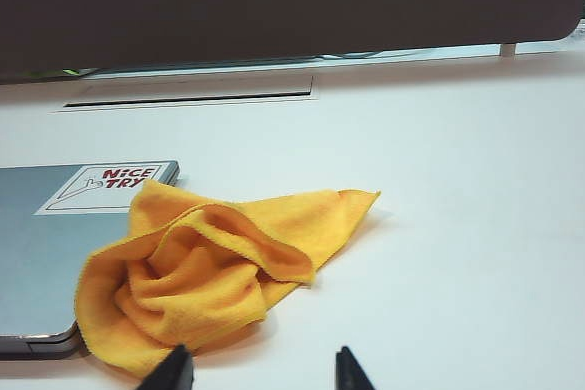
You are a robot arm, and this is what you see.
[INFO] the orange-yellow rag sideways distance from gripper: left 6.2 centimeters
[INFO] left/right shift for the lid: left 20.3 centimeters
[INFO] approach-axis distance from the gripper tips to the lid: 21.7 centimeters
